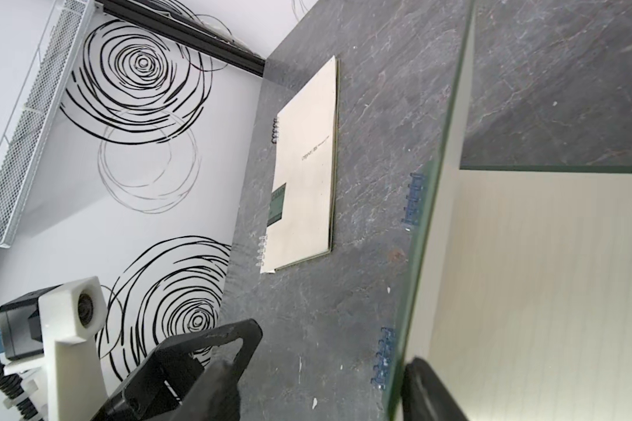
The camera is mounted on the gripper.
Estimate how much forward motion is left before the fingertips come level with the cream notebook near (300, 213).
A. 23.1 cm
B. 37.5 cm
B. 37.5 cm
Checking alignment with the cream notebook near (300, 213): does the arm go left or right?
A. right
B. left
B. left
